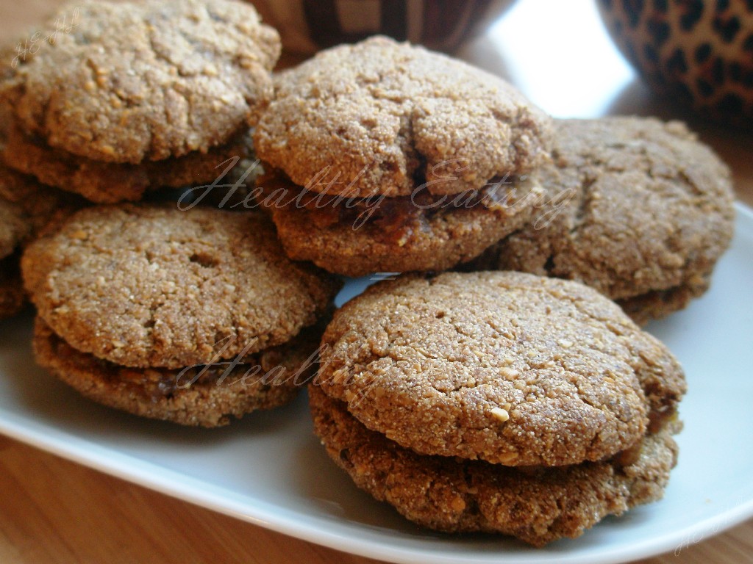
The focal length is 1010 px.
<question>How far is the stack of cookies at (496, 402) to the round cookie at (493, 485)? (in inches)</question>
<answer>0.6 inches</answer>
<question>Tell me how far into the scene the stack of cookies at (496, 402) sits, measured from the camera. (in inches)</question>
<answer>6.3 inches</answer>
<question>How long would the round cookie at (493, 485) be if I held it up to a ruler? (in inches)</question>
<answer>2.1 inches</answer>
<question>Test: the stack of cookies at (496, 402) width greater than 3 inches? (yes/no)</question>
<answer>no</answer>
